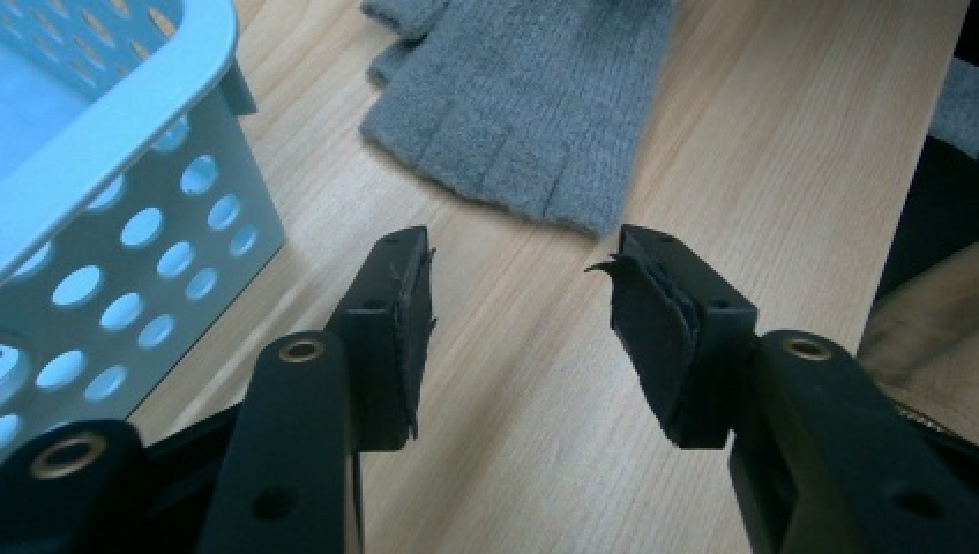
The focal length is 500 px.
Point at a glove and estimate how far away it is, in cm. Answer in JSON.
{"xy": [543, 105], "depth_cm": 18.1}
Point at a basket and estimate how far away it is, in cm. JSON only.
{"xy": [128, 197], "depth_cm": 9.0}
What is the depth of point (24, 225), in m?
0.067
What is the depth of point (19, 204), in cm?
6.8
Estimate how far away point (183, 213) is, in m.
0.107
